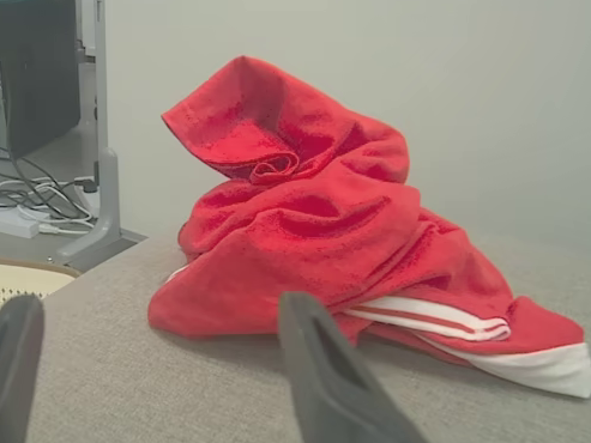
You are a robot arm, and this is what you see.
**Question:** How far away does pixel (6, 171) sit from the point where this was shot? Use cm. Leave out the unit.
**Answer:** 147

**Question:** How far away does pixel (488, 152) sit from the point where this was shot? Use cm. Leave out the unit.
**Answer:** 82

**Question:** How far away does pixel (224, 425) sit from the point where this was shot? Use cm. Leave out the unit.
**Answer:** 28

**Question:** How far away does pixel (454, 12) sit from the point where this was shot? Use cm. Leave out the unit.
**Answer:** 78

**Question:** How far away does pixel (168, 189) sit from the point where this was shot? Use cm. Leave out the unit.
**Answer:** 103

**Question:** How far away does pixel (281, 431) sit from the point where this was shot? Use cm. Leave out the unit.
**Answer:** 28

